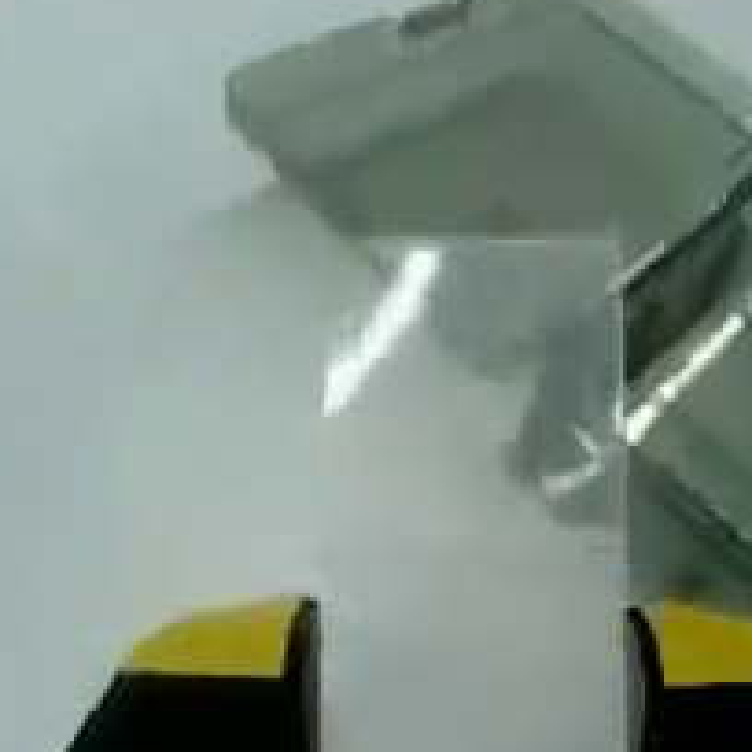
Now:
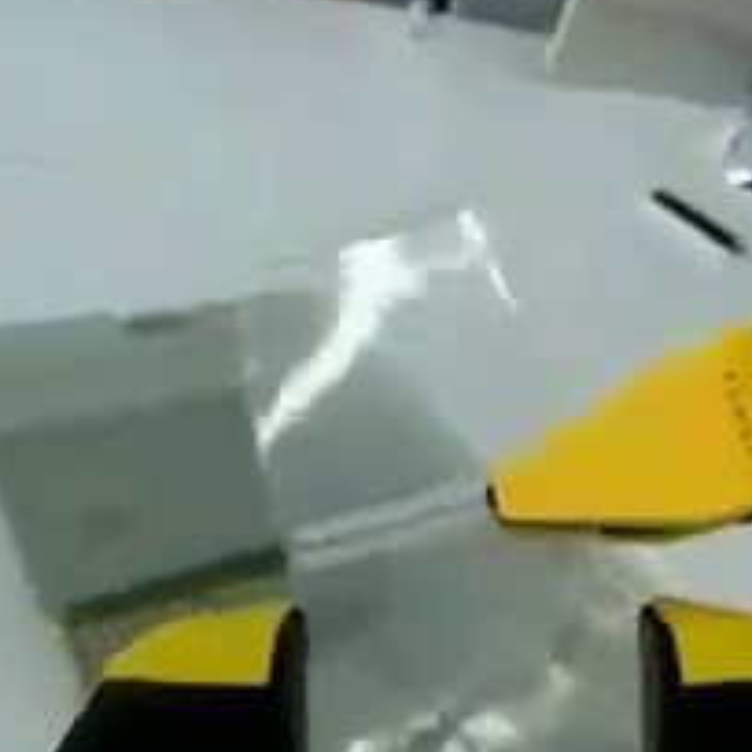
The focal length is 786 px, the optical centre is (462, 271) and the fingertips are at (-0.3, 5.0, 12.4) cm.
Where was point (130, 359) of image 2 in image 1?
[412, 62]
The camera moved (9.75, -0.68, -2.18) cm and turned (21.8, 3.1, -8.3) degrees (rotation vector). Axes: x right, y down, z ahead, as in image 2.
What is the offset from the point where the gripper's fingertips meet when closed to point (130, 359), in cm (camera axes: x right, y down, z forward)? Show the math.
In image 1: (412, 62)
Lens distortion: too large to triangulate
Estimated depth: about 27.6 cm
Right of the camera: about -12.5 cm
Down from the camera: about 3.3 cm
From the fingertips = (right, down, depth) - fingertips = (-12.5, 3.3, 27.6) - (-0.3, 5.0, 12.4) = (-12.2, -1.7, 15.2) cm
Between the fingers? no
